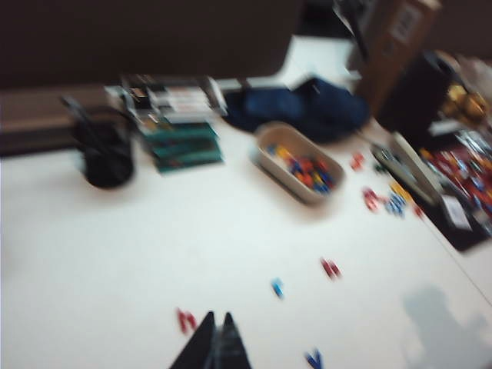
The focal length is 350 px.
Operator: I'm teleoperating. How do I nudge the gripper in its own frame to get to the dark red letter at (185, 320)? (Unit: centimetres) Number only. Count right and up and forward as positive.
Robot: (-8.6, -31.7, 26.7)
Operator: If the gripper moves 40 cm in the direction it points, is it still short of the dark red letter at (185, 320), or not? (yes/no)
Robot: no
